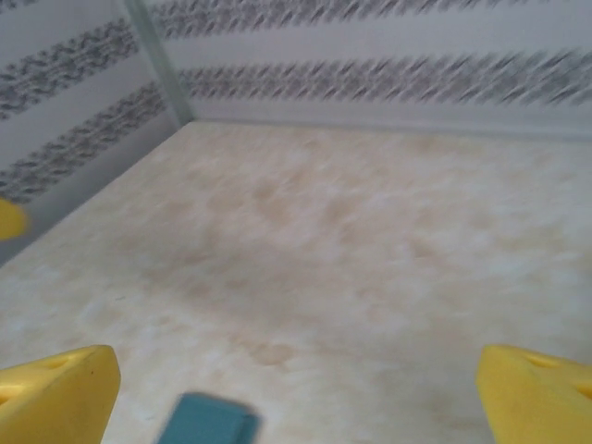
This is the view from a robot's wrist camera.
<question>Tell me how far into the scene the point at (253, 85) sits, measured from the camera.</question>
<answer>0.752 meters</answer>
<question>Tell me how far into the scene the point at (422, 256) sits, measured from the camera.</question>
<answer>0.404 meters</answer>
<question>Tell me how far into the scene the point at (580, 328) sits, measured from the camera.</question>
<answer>0.307 meters</answer>
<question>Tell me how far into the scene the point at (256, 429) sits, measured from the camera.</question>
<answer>0.306 meters</answer>
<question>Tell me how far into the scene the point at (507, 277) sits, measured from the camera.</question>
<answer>0.360 meters</answer>
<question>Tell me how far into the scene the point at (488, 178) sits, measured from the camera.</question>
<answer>0.472 meters</answer>
